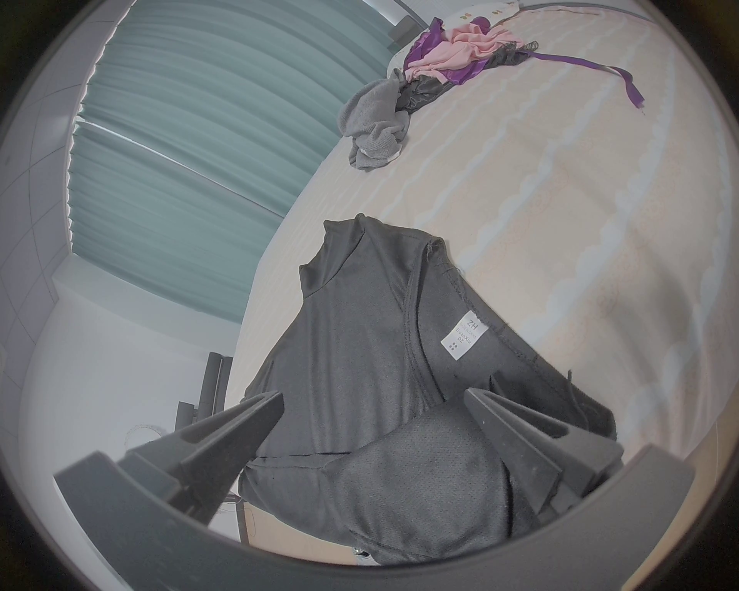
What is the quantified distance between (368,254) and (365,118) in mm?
281

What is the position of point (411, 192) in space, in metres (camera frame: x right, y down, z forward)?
(0.055, -0.133, 0.239)

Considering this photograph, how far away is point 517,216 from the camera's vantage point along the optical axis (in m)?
0.127

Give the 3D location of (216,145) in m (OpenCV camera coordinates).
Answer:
(-1.137, -1.112, 1.022)

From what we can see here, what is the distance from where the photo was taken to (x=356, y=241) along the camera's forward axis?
0.270 m

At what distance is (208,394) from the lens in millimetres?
1575

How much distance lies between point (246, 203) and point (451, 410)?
190.1 cm

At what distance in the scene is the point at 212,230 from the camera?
1.487 meters

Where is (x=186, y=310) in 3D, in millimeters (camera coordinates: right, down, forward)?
(-2119, 174, 1795)

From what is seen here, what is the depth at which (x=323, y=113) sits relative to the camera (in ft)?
3.573

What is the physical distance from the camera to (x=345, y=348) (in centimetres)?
21.9

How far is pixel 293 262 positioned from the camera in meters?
0.552

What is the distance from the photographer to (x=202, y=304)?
200.9 cm

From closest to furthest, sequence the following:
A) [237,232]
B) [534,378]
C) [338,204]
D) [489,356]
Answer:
[534,378] < [489,356] < [338,204] < [237,232]

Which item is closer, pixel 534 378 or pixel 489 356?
pixel 534 378

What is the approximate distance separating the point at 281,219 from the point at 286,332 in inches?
60.88

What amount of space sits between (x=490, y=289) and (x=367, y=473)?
0.555 ft

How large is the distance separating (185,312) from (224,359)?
2.375 feet

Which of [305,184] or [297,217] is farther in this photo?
[305,184]

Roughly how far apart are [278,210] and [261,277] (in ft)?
2.739

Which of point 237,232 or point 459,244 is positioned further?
point 237,232

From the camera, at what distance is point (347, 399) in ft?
0.612

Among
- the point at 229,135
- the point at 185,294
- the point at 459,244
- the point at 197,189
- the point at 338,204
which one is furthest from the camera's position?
the point at 185,294
